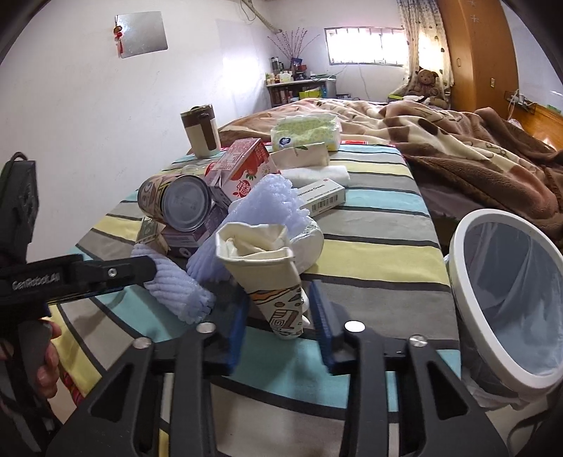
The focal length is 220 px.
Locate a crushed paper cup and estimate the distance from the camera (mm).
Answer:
(267, 260), 92 mm

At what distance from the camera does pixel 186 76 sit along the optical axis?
1.21 m

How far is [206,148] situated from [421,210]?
1.517ft

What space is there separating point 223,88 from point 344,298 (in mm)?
2003

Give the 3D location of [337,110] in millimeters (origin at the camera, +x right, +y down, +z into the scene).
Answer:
(335, -675, 1023)

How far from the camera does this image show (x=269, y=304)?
4.26 inches

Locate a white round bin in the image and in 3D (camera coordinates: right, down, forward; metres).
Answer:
(457, 253), at (0.166, 0.019, 0.146)

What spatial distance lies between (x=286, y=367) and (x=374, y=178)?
0.27 meters

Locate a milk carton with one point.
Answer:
(243, 172)

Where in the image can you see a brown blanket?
(475, 158)

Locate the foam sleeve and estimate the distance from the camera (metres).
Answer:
(176,288), 0.143 metres

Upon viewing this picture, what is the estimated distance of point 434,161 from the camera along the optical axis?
0.39m

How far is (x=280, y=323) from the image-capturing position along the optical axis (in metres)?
0.12

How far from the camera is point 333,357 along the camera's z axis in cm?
6.7

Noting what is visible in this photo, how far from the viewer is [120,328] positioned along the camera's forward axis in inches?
5.98

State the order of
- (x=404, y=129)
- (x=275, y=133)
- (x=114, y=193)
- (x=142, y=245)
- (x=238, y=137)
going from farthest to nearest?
(x=114, y=193) > (x=238, y=137) > (x=404, y=129) > (x=275, y=133) > (x=142, y=245)

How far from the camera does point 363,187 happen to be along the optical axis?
0.27m

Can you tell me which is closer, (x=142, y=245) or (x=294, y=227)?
(x=294, y=227)

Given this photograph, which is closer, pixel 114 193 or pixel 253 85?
pixel 114 193

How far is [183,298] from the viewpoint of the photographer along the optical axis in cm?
13.6

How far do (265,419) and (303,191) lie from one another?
0.22 m

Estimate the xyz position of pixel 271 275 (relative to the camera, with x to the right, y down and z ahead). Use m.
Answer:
(-0.002, 0.019, 0.096)
